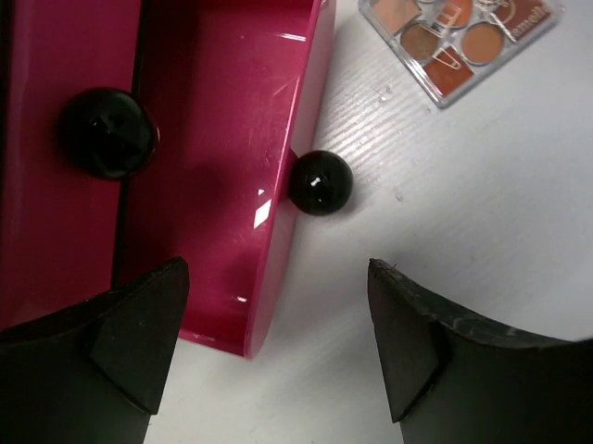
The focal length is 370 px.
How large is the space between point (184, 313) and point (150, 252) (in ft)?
0.130

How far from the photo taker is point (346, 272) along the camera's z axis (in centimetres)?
20.0

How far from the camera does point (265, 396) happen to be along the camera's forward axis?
0.705ft

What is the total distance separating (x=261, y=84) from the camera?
19.2 cm

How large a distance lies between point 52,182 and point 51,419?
7.6 centimetres

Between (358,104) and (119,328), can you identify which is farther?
(358,104)

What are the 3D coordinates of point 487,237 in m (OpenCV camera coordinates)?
(0.101, 0.006, 0.185)

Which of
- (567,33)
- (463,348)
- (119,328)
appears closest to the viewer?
(463,348)

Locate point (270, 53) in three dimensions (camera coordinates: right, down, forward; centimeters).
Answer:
(-1.0, -9.0, 18.9)

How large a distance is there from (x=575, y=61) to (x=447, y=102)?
60 mm

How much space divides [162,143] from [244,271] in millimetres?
84

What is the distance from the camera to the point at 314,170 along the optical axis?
0.514 ft

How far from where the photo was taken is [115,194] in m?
0.148

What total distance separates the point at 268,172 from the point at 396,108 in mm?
75

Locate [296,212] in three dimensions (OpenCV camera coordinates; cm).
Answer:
(0.4, -0.7, 19.5)

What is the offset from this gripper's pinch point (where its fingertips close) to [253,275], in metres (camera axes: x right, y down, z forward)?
(-0.014, 0.010, 0.050)

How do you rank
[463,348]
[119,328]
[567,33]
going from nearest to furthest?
[463,348]
[119,328]
[567,33]

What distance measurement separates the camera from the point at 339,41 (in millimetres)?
192

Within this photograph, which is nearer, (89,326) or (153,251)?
(89,326)

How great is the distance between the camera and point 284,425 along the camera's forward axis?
8.42 inches

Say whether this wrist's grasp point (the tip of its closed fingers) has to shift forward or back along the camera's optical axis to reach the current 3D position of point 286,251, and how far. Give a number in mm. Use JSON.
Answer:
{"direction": "forward", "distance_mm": 45}

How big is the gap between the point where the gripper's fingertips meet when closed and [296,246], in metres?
0.056

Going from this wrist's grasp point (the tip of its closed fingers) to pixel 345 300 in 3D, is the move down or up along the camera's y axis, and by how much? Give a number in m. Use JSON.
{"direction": "down", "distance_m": 0.025}

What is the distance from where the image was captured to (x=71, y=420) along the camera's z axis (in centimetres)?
7.3

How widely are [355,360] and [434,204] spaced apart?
0.313ft

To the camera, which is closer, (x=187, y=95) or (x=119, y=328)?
(x=119, y=328)

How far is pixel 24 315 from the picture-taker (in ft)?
0.384
